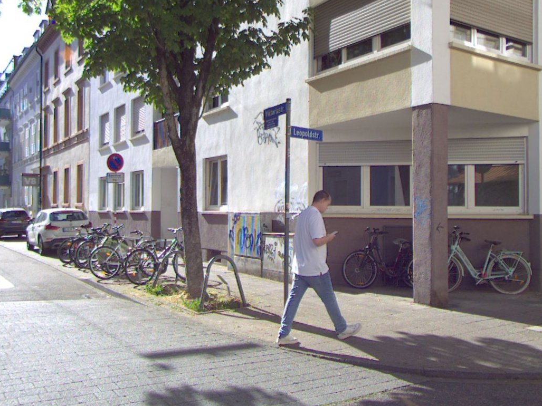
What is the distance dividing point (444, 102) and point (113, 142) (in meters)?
15.0

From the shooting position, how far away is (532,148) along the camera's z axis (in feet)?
33.3

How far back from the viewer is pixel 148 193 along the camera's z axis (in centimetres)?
1744

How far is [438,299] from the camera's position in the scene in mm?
8514

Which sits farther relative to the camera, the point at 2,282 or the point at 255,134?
the point at 255,134

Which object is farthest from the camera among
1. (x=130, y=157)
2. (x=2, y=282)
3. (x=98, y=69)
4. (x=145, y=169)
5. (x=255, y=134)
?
(x=130, y=157)

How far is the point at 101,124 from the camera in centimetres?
2216

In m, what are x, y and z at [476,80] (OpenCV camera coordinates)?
(3.43, -1.99, 9.12)

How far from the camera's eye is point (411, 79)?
8608 millimetres

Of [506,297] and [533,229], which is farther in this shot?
[533,229]

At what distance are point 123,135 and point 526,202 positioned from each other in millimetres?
14169

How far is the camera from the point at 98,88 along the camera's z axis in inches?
873

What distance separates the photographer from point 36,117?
33.9 meters

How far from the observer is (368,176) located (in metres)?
10.9

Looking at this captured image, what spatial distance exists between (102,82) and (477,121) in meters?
16.4

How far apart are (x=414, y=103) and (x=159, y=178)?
11148 millimetres

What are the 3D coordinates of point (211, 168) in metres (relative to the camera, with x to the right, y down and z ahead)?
(-1.72, -0.94, 14.65)

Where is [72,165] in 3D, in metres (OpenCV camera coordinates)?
(-10.14, -1.84, 25.63)

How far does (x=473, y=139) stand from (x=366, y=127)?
6.68 ft

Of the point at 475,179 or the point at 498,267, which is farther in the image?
the point at 475,179

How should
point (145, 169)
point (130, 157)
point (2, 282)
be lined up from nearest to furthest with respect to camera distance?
point (2, 282) → point (145, 169) → point (130, 157)

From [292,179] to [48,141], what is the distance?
23.6 meters

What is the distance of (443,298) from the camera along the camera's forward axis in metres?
8.60
